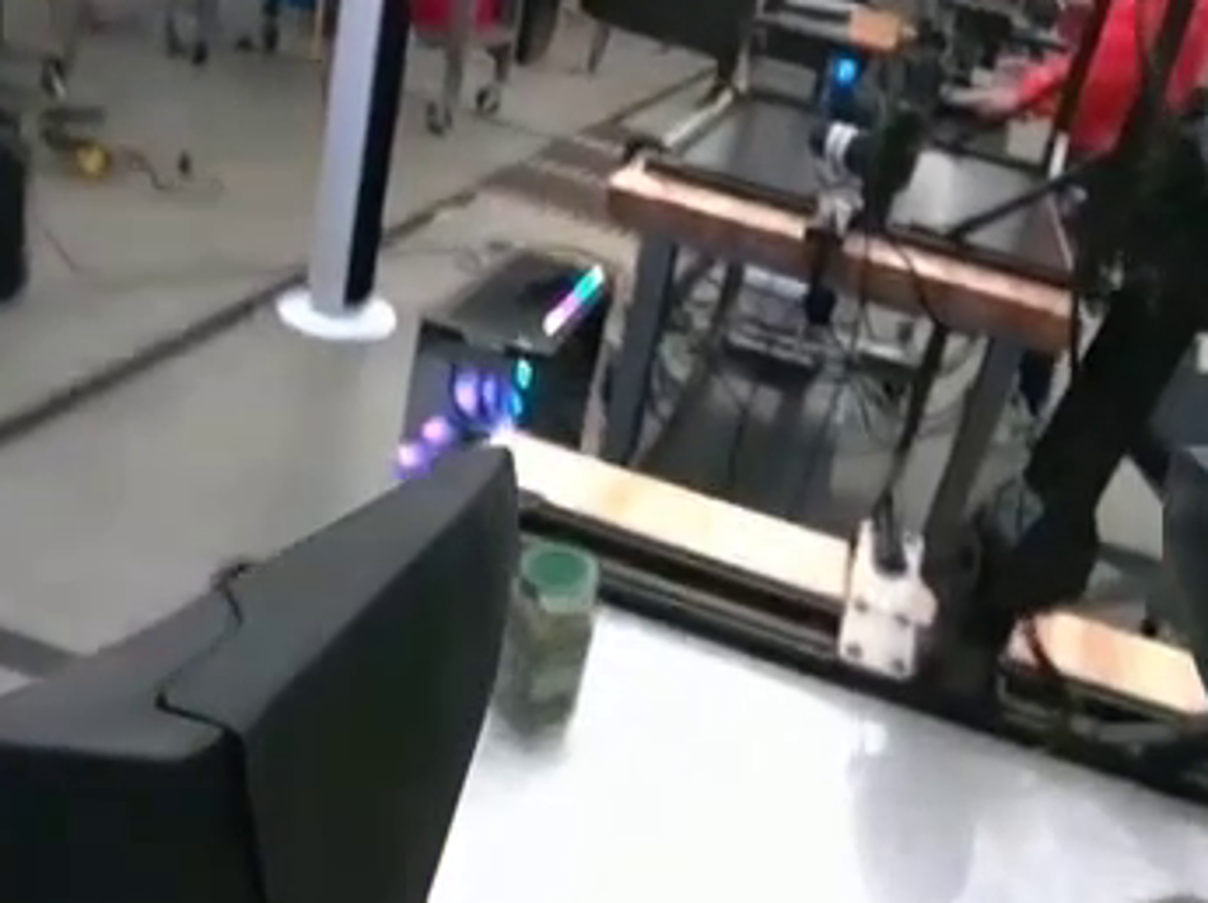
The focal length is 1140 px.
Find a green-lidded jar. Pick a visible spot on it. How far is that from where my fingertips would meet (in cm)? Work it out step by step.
Where the fingertips would meet: at (855, 505), depth ≈ 11.0 cm
Green-lidded jar: at (551, 596), depth ≈ 62.4 cm
Forward = object depth - fingertip depth = 62.4 - 11.0 = 51.4 cm
Right of the fingertips ≈ -11.9 cm
Down from the fingertips ≈ 14.0 cm
Distance = sqrt(forward^2 + right^2 + down^2) = sqrt(51.4^2 + (-11.9)^2 + 14.0^2) = 54.6 cm
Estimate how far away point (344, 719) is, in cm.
7.0
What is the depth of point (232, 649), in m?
0.07
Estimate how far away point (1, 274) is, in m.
2.63
